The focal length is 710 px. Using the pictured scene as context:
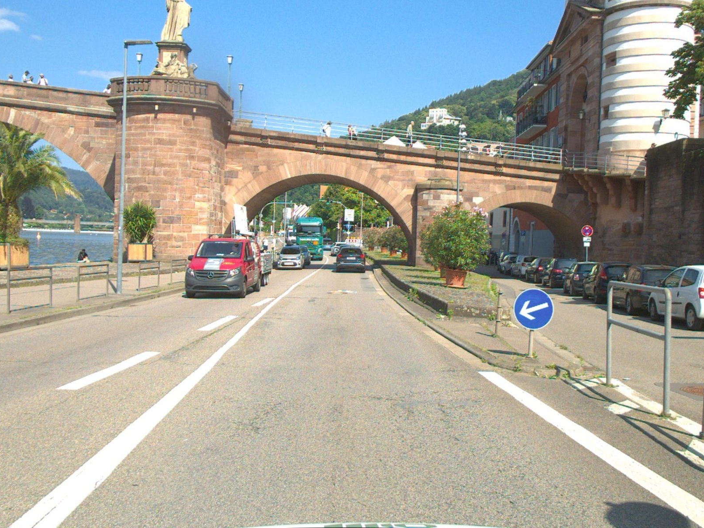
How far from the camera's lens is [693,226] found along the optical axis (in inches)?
966

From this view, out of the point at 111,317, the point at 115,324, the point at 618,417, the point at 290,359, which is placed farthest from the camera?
the point at 111,317

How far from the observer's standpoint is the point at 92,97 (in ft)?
141

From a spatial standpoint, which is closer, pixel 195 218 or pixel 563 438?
pixel 563 438

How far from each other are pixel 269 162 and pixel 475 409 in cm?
3699

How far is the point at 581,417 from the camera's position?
7051mm

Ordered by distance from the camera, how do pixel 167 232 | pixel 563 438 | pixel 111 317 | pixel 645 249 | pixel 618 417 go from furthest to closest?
1. pixel 167 232
2. pixel 645 249
3. pixel 111 317
4. pixel 618 417
5. pixel 563 438

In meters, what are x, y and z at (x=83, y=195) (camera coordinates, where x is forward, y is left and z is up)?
(27.71, 10.53, 2.56)

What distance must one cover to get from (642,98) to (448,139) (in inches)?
428

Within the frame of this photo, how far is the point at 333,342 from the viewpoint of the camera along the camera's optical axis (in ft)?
40.3

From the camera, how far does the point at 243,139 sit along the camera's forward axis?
141 feet

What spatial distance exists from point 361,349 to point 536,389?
366cm

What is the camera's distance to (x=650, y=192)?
28.6 m

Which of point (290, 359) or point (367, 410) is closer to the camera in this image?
point (367, 410)

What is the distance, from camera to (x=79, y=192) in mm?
27715

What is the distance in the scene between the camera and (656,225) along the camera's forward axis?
91.3 feet

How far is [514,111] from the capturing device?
7542 centimetres

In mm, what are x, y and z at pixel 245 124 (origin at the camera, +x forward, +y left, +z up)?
(50014, 7541, 9385)

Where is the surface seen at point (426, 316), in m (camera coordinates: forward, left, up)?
(16.50, -1.72, -1.17)

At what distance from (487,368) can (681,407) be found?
9.08 feet

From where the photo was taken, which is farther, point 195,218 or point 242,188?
point 242,188

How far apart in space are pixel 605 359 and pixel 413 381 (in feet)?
13.5

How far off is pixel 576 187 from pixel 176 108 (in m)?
23.6
